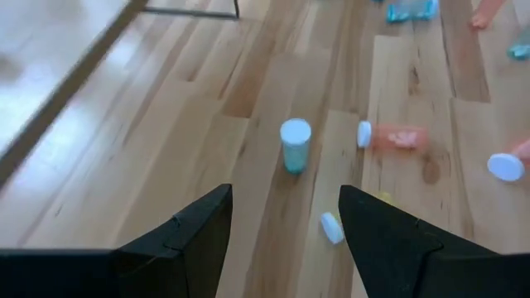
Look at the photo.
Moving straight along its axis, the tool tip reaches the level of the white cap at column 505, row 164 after thirteen centimetres.
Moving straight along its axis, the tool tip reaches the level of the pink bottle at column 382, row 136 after seventeen centimetres.
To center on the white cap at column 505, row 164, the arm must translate right.
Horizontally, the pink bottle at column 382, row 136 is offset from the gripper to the right.
